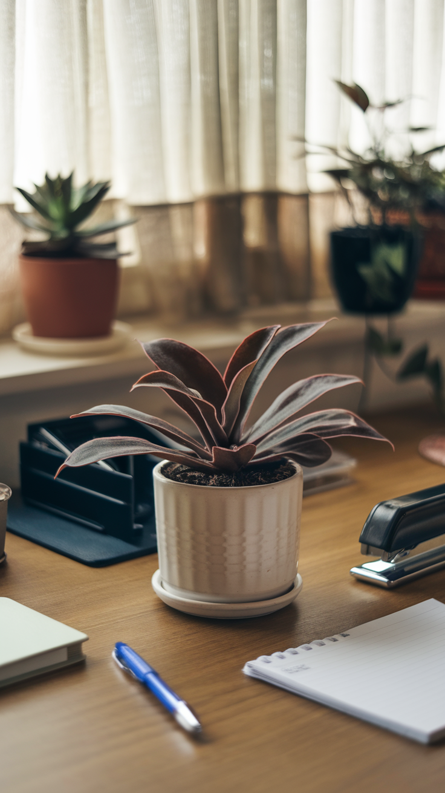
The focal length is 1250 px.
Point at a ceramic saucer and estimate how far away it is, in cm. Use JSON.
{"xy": [226, 607], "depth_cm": 103.2}
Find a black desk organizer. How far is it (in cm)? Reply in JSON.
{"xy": [86, 495], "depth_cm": 124.2}
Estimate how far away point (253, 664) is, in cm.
95.7
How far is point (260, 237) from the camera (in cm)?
174.0
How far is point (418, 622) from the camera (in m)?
1.035
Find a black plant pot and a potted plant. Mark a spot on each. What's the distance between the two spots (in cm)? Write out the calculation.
Black plant pot: pixel (374, 267), depth ≈ 166.8 cm
Potted plant: pixel (229, 472), depth ≈ 104.7 cm
Difference in the image plane ≈ 30.7 cm
Depth difference = 166.8 - 104.7 = 62.1 cm
Distance = sqrt(difference in the image plane^2 + depth difference^2) = sqrt(30.7^2 + 62.1^2) = 69.3 cm
